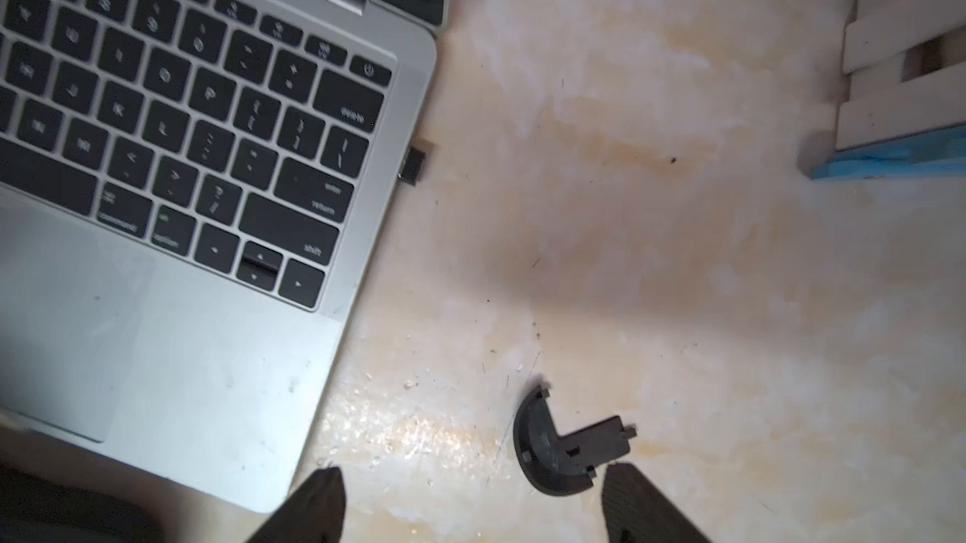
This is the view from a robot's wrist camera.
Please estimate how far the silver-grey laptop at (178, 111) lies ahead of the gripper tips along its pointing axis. Around 10.1 cm.
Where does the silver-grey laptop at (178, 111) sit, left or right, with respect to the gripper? Left.
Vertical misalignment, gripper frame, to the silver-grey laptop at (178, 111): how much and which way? Up by 8.1 cm.
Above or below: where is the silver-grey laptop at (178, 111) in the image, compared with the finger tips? Above.
